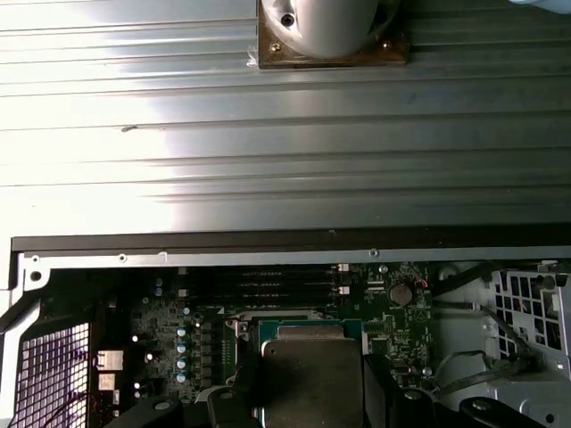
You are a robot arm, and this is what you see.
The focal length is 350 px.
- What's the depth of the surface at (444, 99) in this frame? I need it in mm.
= 374
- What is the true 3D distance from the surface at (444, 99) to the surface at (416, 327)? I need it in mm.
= 239
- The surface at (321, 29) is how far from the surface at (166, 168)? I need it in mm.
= 212
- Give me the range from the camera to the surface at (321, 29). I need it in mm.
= 346
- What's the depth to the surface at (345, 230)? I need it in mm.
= 193
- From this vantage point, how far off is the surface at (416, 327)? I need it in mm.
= 328
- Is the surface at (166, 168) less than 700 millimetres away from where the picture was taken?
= Yes.
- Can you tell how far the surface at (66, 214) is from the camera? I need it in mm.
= 375
